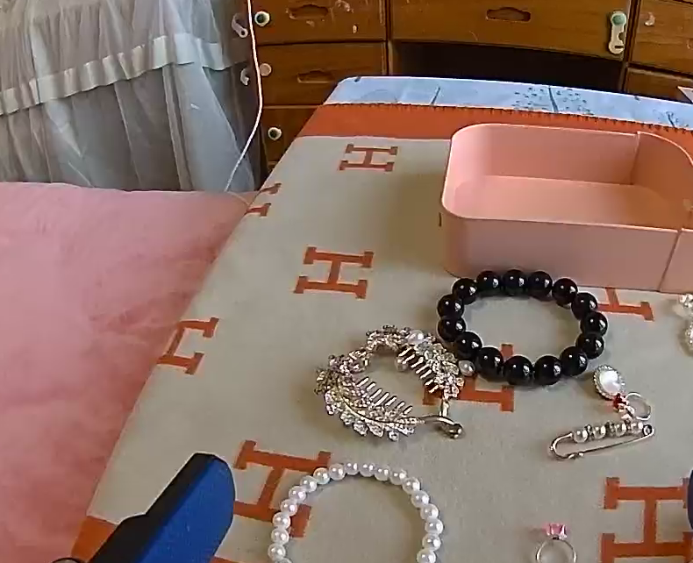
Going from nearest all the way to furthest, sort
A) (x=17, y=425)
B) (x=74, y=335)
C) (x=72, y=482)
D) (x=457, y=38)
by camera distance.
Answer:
(x=72, y=482)
(x=17, y=425)
(x=74, y=335)
(x=457, y=38)

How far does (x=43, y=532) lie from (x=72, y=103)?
123.7 cm

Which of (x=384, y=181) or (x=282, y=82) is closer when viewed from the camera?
(x=384, y=181)

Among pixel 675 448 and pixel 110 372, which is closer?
pixel 675 448

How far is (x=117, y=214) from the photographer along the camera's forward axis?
2.302 ft

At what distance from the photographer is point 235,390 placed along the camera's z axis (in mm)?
285

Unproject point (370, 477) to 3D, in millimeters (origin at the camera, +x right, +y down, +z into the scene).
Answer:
(9, 89, 236)

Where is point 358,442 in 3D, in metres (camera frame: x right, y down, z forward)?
(0.004, 0.077, 0.251)

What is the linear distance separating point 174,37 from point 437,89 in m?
0.81

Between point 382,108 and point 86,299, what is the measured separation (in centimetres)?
38.8

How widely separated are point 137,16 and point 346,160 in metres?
0.95

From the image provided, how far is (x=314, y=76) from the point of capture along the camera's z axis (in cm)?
117.8

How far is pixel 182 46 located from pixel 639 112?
1000 millimetres

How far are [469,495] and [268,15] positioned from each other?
1.14m

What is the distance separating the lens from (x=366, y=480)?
235 mm

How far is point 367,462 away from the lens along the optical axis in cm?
24.2

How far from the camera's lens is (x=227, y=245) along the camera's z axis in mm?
383

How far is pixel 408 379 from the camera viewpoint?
275 mm

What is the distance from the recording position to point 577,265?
0.30m

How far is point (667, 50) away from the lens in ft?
2.87

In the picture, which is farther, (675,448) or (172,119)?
(172,119)

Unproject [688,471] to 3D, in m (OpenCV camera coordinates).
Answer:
(0.158, 0.090, 0.206)

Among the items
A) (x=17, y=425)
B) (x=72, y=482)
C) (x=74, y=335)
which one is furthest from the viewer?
(x=74, y=335)
